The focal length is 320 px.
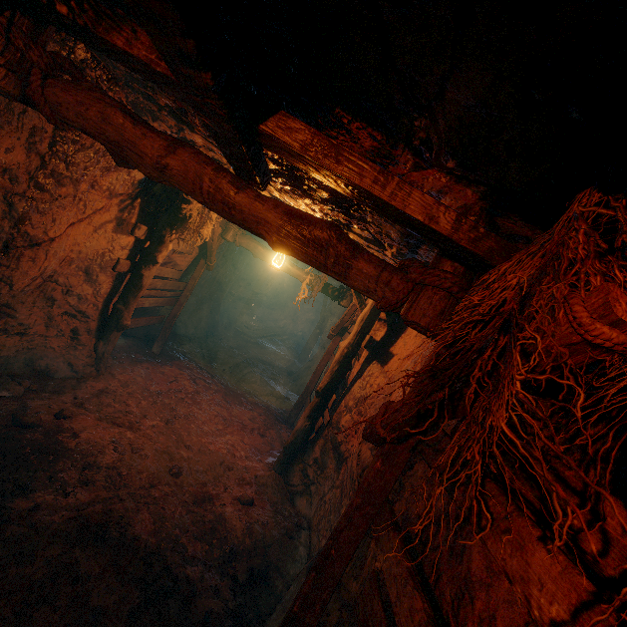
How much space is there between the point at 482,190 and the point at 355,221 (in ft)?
5.41

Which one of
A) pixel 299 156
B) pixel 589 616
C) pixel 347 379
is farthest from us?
pixel 347 379

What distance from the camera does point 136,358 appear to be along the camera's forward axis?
309 inches

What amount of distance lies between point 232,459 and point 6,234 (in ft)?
15.7

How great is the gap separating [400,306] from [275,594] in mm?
4052

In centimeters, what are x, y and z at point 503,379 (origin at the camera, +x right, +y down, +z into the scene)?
(70, 24, 117)

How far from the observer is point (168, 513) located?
13.3ft

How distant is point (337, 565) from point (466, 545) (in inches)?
39.1

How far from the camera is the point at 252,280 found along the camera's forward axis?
17442 mm

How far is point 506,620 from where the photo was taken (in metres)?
1.64

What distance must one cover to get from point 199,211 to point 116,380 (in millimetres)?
3718

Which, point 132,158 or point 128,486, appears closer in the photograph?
point 132,158

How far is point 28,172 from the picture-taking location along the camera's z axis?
3.65m

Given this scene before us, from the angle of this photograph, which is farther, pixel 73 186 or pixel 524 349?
pixel 73 186

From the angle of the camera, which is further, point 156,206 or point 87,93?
point 156,206

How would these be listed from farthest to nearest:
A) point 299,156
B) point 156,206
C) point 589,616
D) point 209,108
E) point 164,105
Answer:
point 156,206
point 164,105
point 299,156
point 209,108
point 589,616

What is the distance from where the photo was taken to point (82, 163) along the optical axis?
4.20 m

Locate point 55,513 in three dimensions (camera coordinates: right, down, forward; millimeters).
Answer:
(-2650, 2059, 3286)

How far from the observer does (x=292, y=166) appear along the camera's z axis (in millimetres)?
2770

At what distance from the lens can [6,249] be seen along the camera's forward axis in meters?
3.82

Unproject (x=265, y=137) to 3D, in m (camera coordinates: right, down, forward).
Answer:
(-0.29, -1.08, 1.96)

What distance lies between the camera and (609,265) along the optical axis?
1.15 meters

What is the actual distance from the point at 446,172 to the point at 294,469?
5657 millimetres
